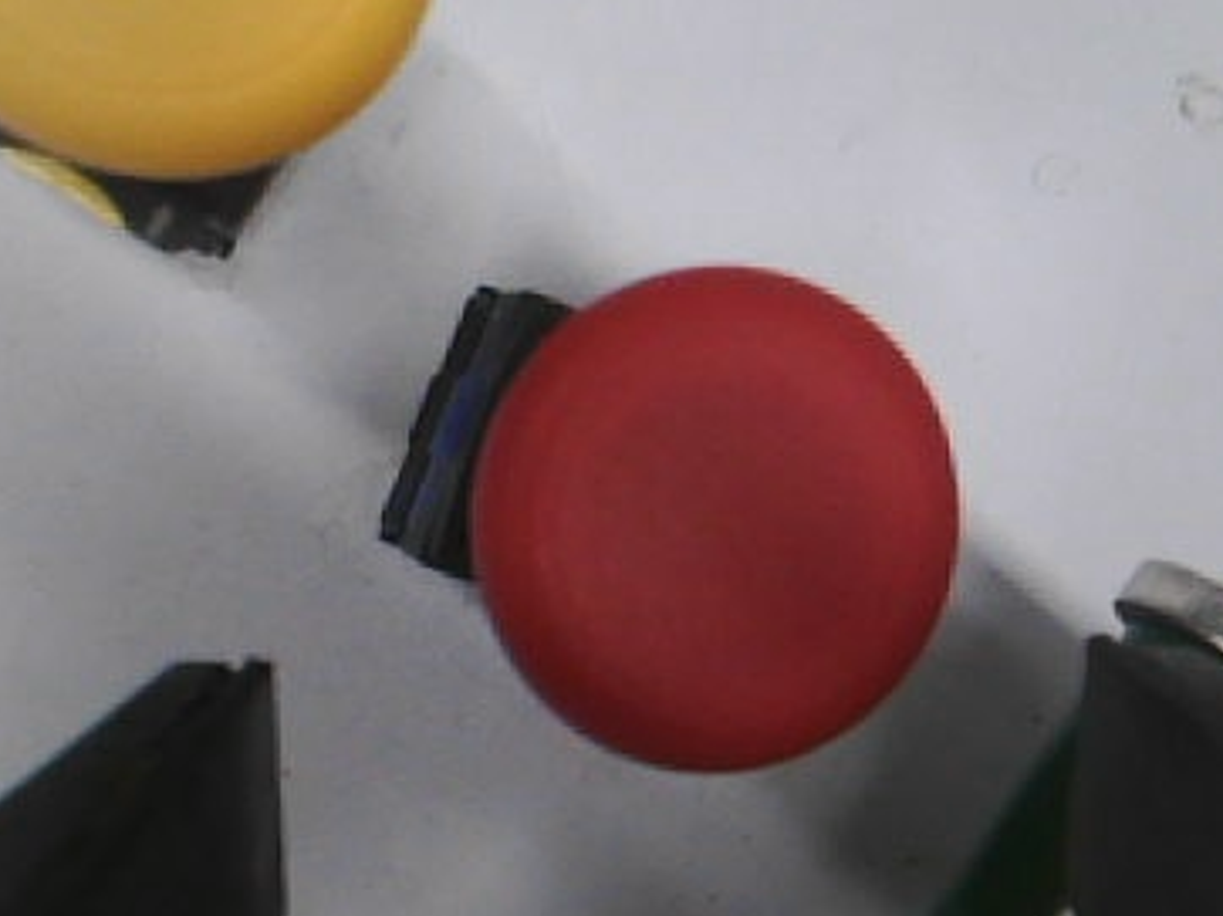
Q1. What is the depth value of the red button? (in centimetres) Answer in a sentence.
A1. I'd say 12.5 centimeters.

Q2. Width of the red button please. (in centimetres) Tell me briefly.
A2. The red button: about 3.8 centimeters.

